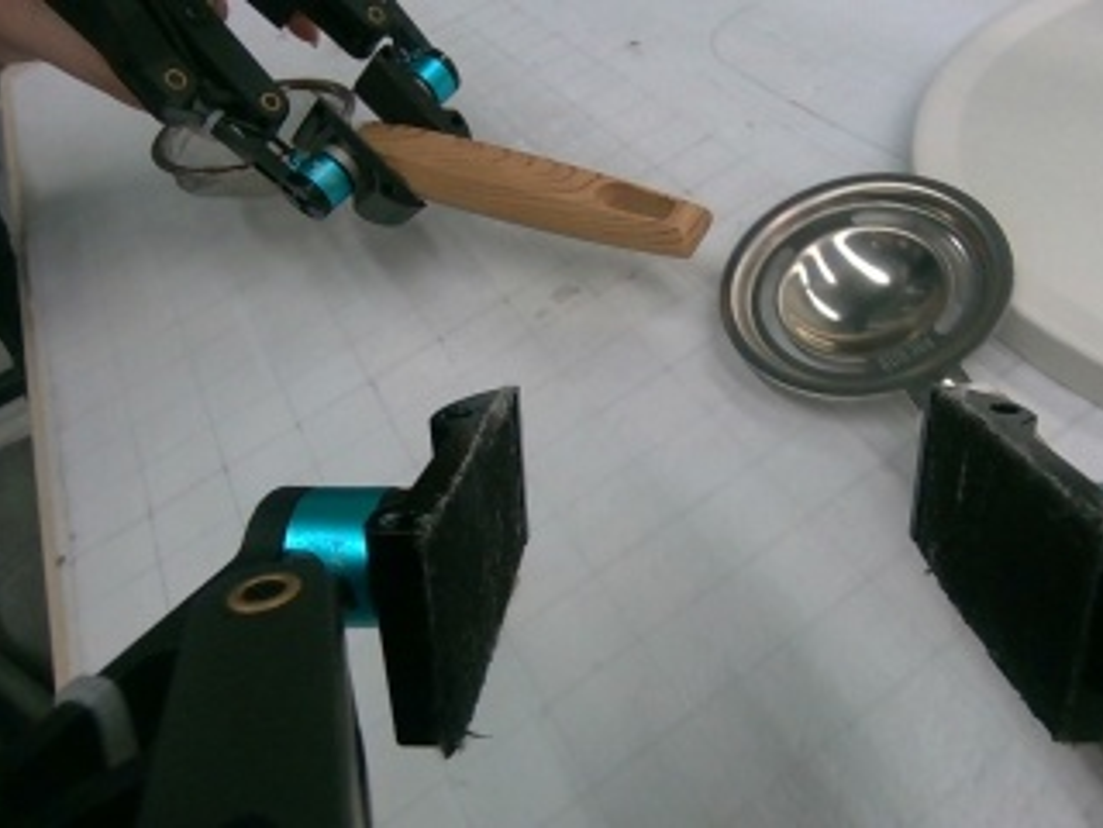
the wooden handle at pixel [508, 184] how wide
Tell me briefly.
=> For the wooden handle at pixel [508, 184], the width is 1.8cm.
Need depth of the wooden handle at pixel [508, 184] from the camera. Answer in a sentence.
=> The distance between the camera and the wooden handle at pixel [508, 184] comes out to 21.1cm.
